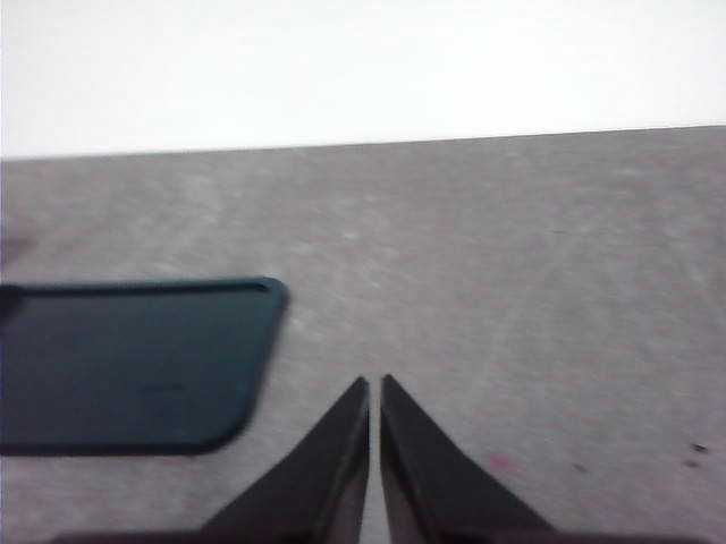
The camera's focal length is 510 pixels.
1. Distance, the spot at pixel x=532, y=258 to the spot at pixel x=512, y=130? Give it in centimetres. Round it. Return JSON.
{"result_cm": 33}
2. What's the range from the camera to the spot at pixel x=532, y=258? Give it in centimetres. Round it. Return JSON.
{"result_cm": 42}
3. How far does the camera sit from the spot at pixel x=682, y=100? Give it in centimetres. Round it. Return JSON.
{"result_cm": 66}
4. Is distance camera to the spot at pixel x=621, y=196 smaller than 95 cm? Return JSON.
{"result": true}
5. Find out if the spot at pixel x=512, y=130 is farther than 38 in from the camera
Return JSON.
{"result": false}
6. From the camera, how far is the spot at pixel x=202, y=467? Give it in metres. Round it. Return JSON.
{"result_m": 0.26}
